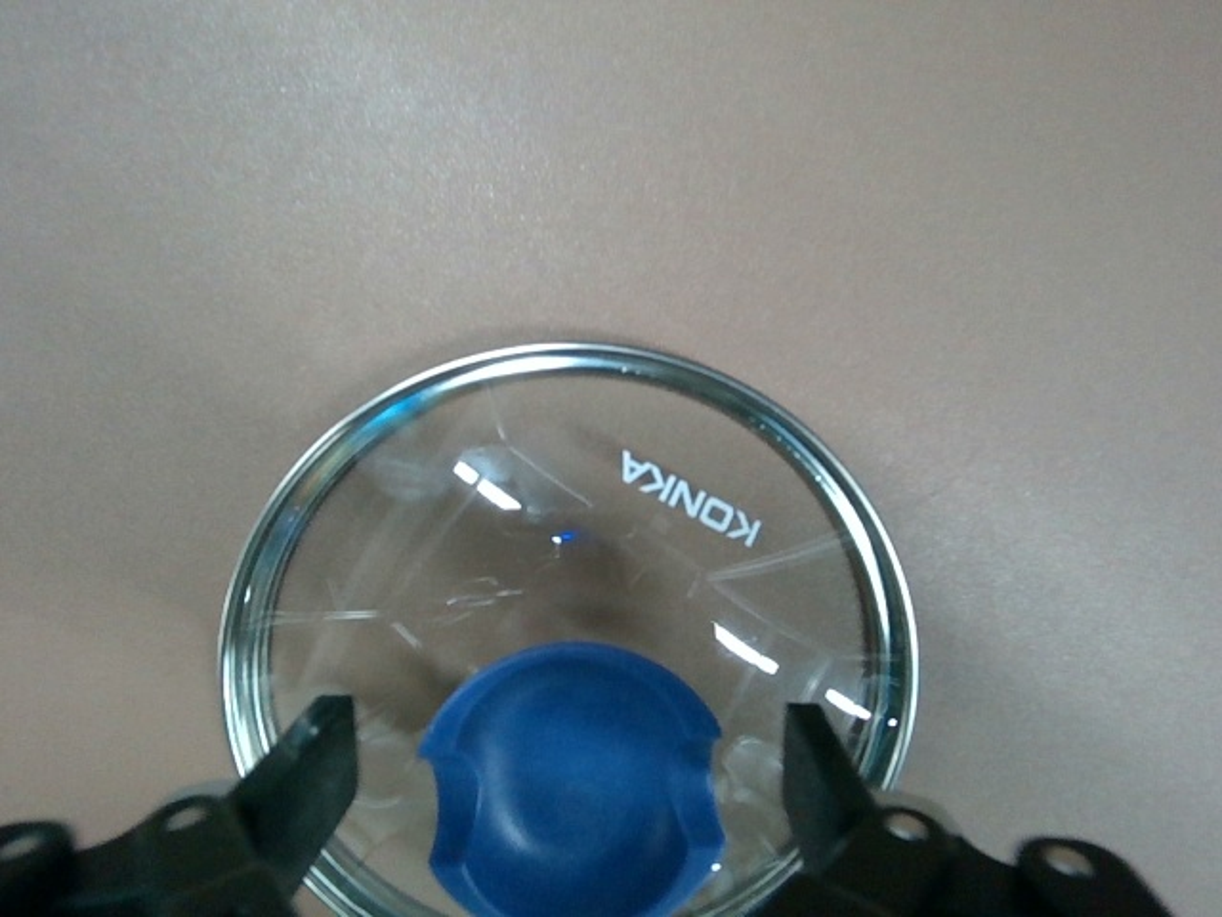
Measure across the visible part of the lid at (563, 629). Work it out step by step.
Actual span ≈ 17.3 cm
Edges: (222, 629), (911, 629)
Span in pixels = 911 - 222 = 689 px
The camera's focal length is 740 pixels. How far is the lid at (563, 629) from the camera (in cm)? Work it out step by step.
Distance = focal length * actual span / span in pixels = 740 * 17.3 / 689 = 18.6 cm
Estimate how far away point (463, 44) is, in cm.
16.4
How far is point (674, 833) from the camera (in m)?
0.14
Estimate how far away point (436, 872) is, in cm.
13.9
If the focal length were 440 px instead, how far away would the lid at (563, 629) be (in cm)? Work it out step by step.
Distance = focal length * actual span / span in pixels = 440 * 17.3 / 689 = 11.0 cm
